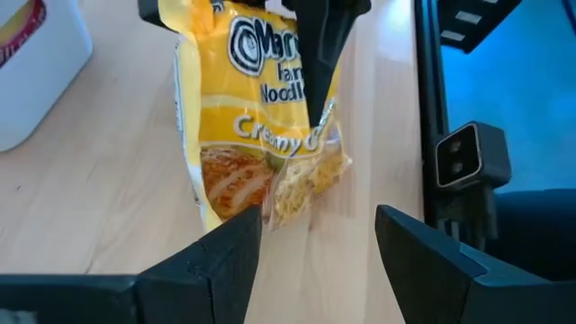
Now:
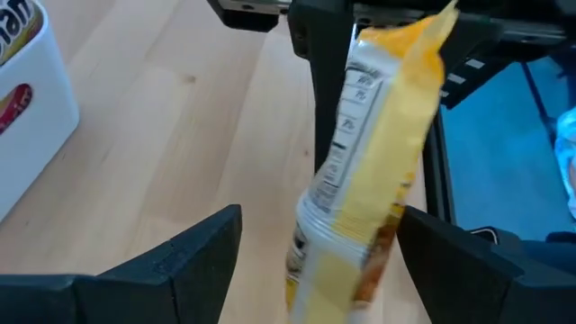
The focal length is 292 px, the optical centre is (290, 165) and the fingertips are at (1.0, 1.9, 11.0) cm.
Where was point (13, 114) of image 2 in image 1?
[33, 28]
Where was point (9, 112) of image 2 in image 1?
[29, 25]
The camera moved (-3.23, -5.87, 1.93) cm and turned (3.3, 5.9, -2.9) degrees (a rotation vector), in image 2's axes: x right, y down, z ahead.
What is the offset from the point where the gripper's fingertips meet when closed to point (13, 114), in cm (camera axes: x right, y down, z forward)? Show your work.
Match in image 1: (33, 28)
Lens distortion: small
With the camera's turn undone = (33, 28) rotated by (-3.3, -5.9, 2.9) degrees = (-10, 21)
Parallax in y = 21 − 114 = -93 px
Pixels from centre = 21 − 165 = -144 px
Depth = (focal length × move down − pixels from centre × move ahead) ÷ parallax = (292 × (-5.87) − (-144) × 1.93) ÷ (-93) = (-1714.04 − (-277.92)) ÷ (-93) = -1436.12 ÷ (-93) = 15.4 cm
Right of the camera ≈ -14.8 cm
Down from the camera ≈ -2.7 cm
Offset = (right, down, depth) − fingertips = (-14.8, -2.7, 15.4) − (1.0, 1.9, 11.0) = (-15.8, -4.6, 4.4) cm
If I closed now, would that point be between the fingertips? no
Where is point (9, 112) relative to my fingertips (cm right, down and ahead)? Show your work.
Match in image 1: (29, 25)
Lens distortion: small
With the camera's turn undone = (29, 25) rotated by (-3.3, -5.9, 2.9) degrees = (-14, 17)
Parallax in y = 17 − 112 = -95 px
Pixels from centre = 17 − 165 = -148 px
Depth = (focal length × move down − pixels from centre × move ahead) ÷ parallax = (292 × (-5.87) − (-148) × 1.93) ÷ (-95) = (-1714.04 − (-285.64)) ÷ (-95) = -1428.4 ÷ (-95) = 15.0 cm
Right of the camera ≈ -14.6 cm
Down from the camera ≈ -2.7 cm
Offset = (right, down, depth) − fingertips = (-14.6, -2.7, 15.0) − (1.0, 1.9, 11.0) = (-15.6, -4.6, 4.0) cm
If I closed now, would that point be between the fingertips? no
